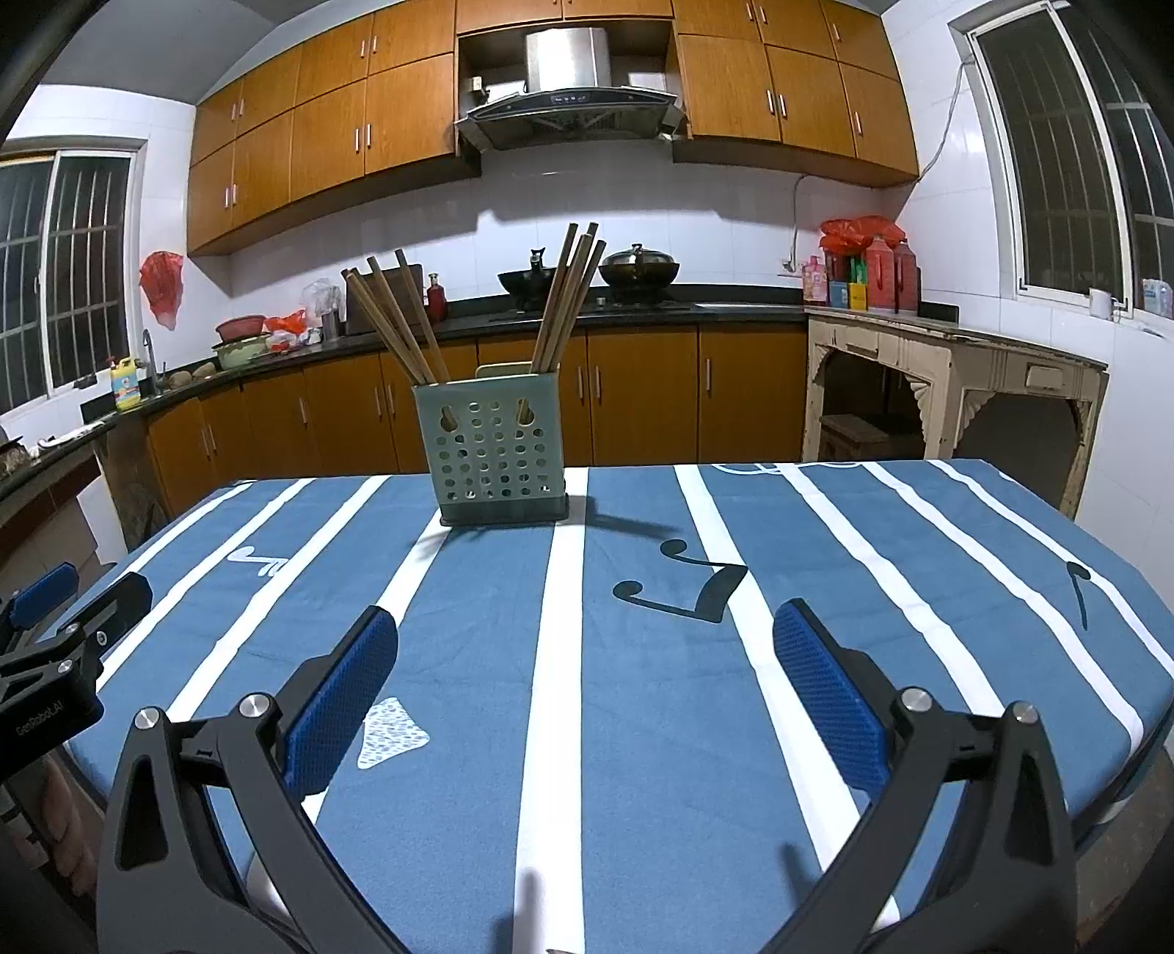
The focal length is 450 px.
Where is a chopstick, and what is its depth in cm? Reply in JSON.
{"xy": [422, 365], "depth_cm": 37.7}
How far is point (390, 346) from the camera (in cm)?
36.1
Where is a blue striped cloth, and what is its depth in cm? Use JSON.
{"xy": [572, 766], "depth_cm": 19.5}
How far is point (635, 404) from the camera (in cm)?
158.6
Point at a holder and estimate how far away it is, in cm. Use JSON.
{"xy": [495, 468], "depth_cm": 42.4}
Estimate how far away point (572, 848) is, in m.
0.151
